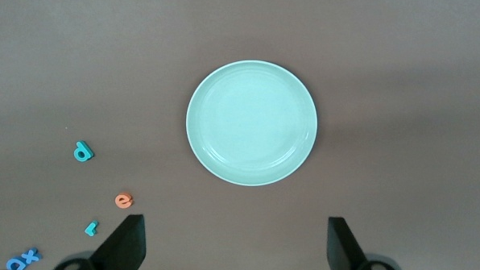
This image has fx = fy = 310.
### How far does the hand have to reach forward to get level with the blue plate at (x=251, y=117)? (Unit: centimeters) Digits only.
33.0

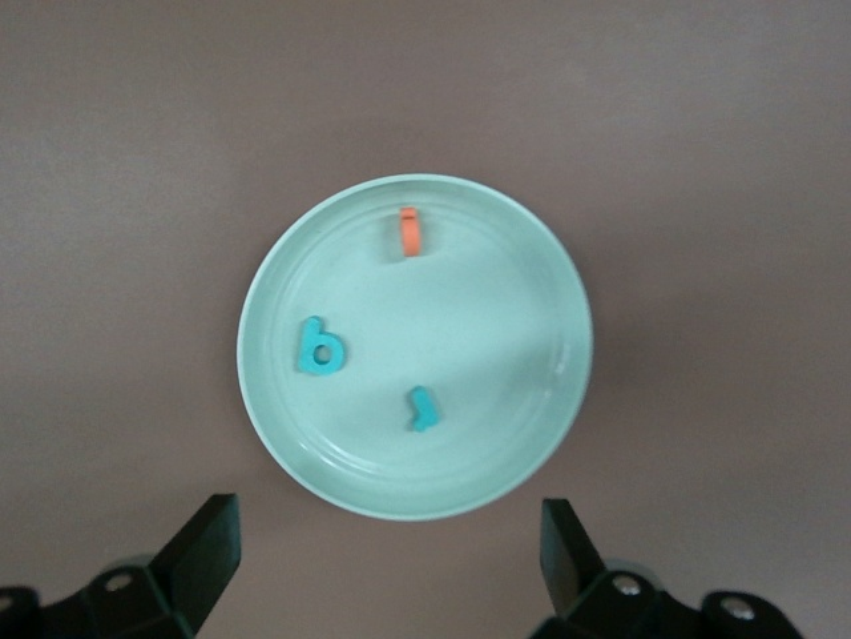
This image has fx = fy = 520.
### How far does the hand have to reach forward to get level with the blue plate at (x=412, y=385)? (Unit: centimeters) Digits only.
14.9

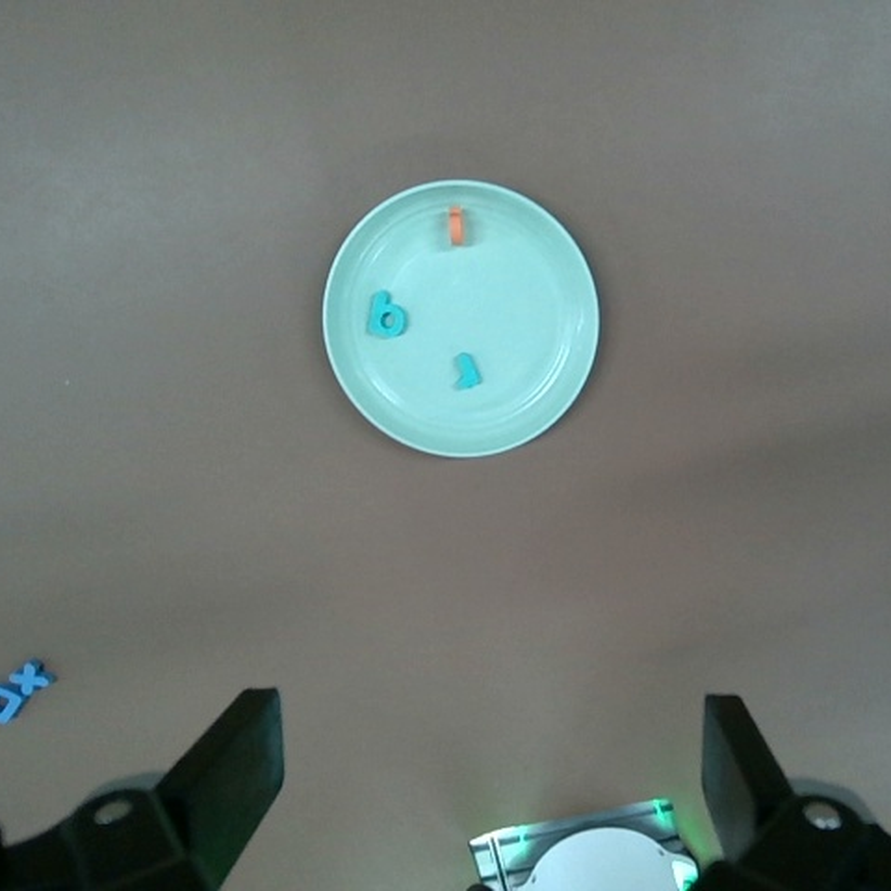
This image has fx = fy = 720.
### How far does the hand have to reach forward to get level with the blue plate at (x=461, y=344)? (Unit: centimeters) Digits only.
39.4

